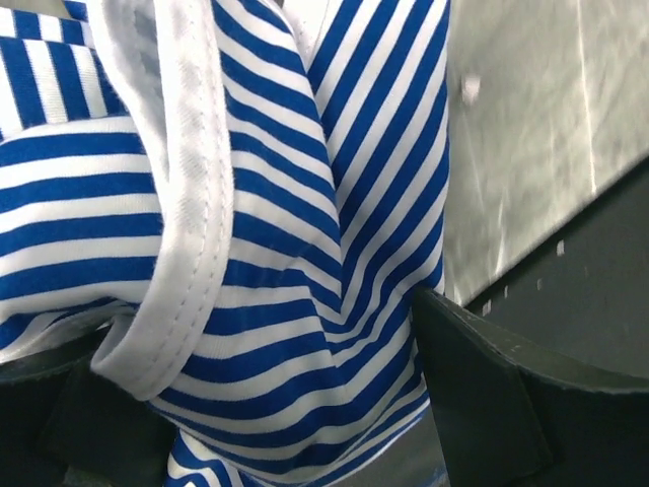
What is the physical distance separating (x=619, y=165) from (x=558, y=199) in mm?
30

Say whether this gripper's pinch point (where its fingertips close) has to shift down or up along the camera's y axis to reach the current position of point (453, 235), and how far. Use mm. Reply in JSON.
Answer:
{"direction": "up", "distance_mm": 22}

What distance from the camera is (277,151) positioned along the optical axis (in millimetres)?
101

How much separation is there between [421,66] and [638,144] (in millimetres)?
118

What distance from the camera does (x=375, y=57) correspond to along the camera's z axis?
0.112 meters

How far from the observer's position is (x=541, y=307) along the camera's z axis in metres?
0.180

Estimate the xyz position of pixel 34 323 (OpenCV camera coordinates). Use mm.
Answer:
(-62, 17, 85)

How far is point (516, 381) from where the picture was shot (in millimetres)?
68

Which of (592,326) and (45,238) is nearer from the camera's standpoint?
(45,238)

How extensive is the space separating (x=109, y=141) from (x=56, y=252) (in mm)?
26

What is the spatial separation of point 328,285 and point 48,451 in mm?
73

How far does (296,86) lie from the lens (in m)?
0.106

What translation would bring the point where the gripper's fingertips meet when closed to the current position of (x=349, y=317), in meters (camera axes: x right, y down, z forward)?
(0.014, 0.005, -0.023)

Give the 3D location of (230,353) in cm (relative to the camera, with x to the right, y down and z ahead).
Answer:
(-2.1, 2.4, 8.9)

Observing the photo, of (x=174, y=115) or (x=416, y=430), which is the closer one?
(x=174, y=115)

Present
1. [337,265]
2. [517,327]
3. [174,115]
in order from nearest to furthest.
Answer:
1. [174,115]
2. [337,265]
3. [517,327]

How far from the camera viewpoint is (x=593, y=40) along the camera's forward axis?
150 millimetres

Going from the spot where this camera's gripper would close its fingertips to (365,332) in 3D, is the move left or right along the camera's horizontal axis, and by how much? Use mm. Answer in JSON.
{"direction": "right", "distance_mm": 20}

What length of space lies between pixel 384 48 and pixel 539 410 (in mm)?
97

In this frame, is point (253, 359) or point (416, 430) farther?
point (416, 430)

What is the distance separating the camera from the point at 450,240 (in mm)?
166

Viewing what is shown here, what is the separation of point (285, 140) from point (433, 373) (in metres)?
0.079

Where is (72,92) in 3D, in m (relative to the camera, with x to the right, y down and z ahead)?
(-0.059, -0.036, 0.093)

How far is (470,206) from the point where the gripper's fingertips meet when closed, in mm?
76

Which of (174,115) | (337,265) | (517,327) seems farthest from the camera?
(517,327)

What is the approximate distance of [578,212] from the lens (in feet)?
0.561

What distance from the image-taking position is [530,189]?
165 mm
